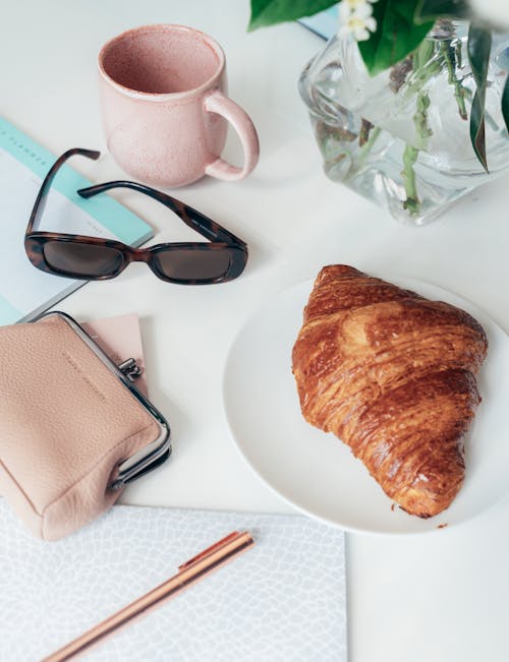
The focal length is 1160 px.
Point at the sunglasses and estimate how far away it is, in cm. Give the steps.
Position in the image: (120, 253)
Opposite edges: (26, 229), (246, 259)
Size in pixels = sqrt((246 - 26)**2 + (259 - 229)**2) = 222 px
Actual size ~ 14.2 cm
Depth = focal length * actual size / size in pixels = 1160 * 14.2 / 222 = 74.2 cm
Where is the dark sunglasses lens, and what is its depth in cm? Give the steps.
Position in the image: (82, 258)
Opposite edges: (44, 253), (121, 263)
Size in pixels = sqrt((121 - 44)**2 + (263 - 253)**2) = 78 px
Actual size ~ 5.0 cm
Depth = focal length * actual size / size in pixels = 1160 * 5.0 / 78 = 74.4 cm
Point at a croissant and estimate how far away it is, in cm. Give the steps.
Position in the image: (390, 382)
Opposite edges: (333, 266), (449, 504)
Size in pixels = sqrt((449 - 333)**2 + (504 - 266)**2) = 265 px
Actual size ~ 14.8 cm
Depth = focal length * actual size / size in pixels = 1160 * 14.8 / 265 = 64.8 cm
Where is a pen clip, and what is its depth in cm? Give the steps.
Position in the image: (211, 549)
Opposite edges: (178, 568), (244, 532)
Size in pixels = sqrt((244 - 178)**2 + (568 - 532)**2) = 75 px
Actual size ~ 4.2 cm
Depth = focal length * actual size / size in pixels = 1160 * 4.2 / 75 = 65.0 cm
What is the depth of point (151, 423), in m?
0.66
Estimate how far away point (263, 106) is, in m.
0.88
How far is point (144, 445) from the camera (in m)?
0.66
